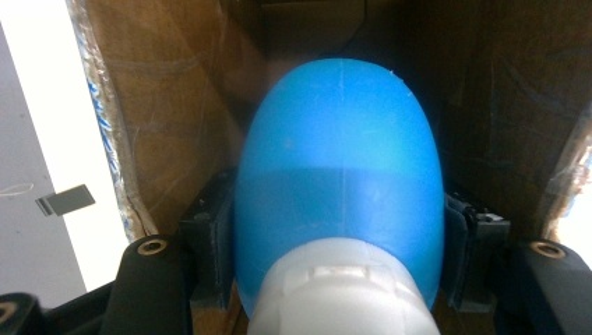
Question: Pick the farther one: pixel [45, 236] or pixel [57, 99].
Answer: pixel [45, 236]

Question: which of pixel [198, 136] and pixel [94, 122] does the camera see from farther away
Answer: pixel [94, 122]

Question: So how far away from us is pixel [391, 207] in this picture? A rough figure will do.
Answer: 7 cm

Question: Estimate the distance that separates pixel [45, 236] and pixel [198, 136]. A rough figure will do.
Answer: 32 cm

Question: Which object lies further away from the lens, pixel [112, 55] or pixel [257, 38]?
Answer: pixel [257, 38]

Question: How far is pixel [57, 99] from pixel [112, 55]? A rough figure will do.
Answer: 25 cm

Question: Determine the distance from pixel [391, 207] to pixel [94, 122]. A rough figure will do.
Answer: 28 cm

